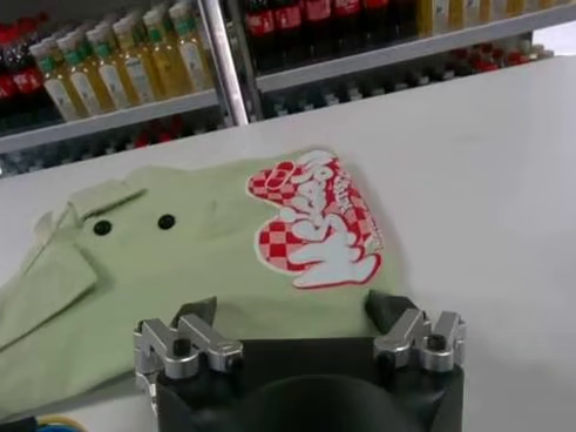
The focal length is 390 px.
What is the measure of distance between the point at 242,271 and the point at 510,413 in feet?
0.528

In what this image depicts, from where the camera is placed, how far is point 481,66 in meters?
1.087

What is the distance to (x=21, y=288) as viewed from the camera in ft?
0.850

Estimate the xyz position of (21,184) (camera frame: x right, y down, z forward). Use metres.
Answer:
(-0.354, -0.041, 0.512)

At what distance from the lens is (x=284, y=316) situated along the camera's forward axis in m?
0.228

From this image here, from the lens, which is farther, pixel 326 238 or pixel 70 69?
pixel 70 69

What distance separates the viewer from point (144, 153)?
0.515m

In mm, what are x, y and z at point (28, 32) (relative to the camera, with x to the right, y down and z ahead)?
(-688, -486, 1027)

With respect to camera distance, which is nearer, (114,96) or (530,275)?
(530,275)

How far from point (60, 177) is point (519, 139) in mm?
535

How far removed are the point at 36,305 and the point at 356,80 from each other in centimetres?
116.4

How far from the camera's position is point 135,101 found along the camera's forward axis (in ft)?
3.398

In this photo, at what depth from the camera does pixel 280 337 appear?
21.9 cm

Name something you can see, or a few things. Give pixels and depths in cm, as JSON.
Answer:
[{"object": "shirt", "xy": [177, 264], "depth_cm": 26.5}]

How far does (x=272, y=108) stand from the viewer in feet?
4.065

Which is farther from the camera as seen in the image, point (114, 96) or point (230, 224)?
point (114, 96)

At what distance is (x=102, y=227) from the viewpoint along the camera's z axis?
0.975 ft

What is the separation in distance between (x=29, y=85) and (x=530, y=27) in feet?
4.177
